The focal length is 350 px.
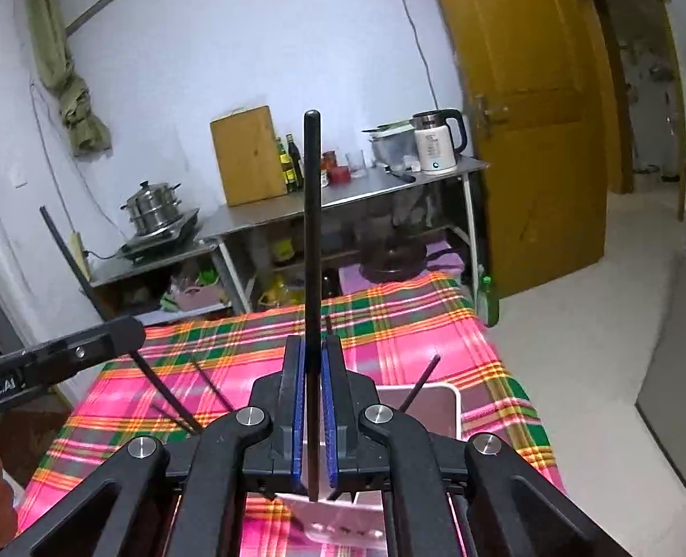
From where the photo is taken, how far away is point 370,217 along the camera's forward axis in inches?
64.98

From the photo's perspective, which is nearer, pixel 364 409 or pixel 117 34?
pixel 364 409

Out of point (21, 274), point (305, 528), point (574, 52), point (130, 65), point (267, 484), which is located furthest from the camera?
point (130, 65)

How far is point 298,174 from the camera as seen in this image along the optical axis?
1582mm

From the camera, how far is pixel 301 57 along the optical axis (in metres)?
1.396

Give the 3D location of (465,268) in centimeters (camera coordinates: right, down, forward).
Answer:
(54.9, -3.8, 150.4)

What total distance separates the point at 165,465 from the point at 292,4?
1805 mm

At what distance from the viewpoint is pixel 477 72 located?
1168 millimetres

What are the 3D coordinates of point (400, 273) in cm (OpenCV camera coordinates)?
(23.4, -1.7, 142.3)

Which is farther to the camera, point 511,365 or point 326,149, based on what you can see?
point 326,149

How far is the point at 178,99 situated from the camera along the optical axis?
4.629 feet

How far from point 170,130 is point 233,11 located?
685mm

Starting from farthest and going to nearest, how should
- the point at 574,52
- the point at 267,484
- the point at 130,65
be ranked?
1. the point at 130,65
2. the point at 574,52
3. the point at 267,484

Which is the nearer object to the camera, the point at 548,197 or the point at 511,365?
the point at 511,365

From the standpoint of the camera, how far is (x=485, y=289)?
1.461 meters

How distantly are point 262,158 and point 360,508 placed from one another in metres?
1.551

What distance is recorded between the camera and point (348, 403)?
3.40 inches

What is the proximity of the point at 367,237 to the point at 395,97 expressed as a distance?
69.9 cm

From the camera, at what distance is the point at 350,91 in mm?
1486

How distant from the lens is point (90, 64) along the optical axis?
121.5cm

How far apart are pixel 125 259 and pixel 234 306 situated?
0.594 m

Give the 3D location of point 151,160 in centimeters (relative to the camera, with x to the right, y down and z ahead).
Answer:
(-96.9, -60.0, 152.4)

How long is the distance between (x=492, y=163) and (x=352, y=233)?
0.731 m
